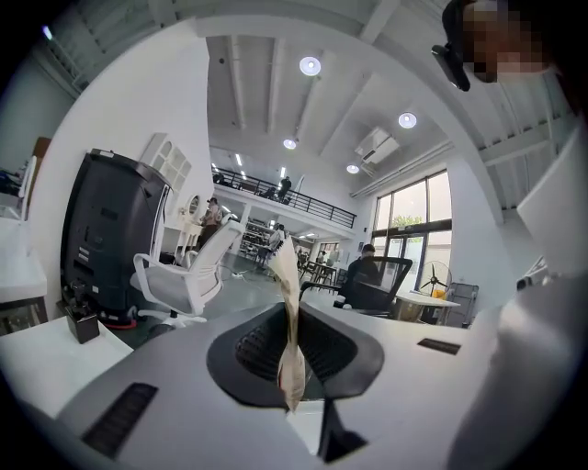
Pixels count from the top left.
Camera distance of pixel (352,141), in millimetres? 4924mm.
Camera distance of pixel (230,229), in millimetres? 693mm.
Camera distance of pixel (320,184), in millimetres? 6406mm.
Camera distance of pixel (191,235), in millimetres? 2903mm.
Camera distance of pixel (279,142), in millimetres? 5873mm.
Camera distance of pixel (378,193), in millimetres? 5549mm.
